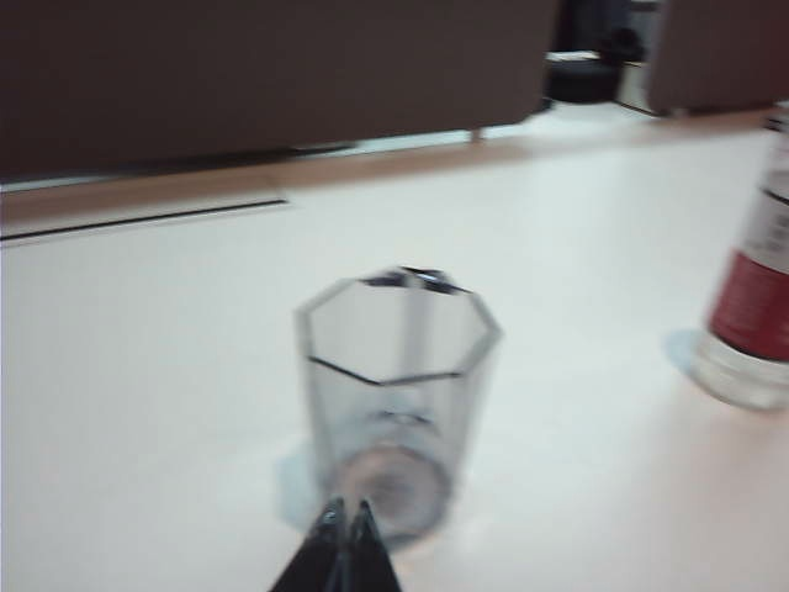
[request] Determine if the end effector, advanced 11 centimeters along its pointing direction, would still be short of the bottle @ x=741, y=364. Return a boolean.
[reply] True
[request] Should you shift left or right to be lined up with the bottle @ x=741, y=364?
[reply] right
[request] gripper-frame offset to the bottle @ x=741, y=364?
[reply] 20.5 centimeters to the right, 11.5 centimeters down, 20.7 centimeters forward
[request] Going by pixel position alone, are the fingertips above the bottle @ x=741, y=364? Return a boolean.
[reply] False
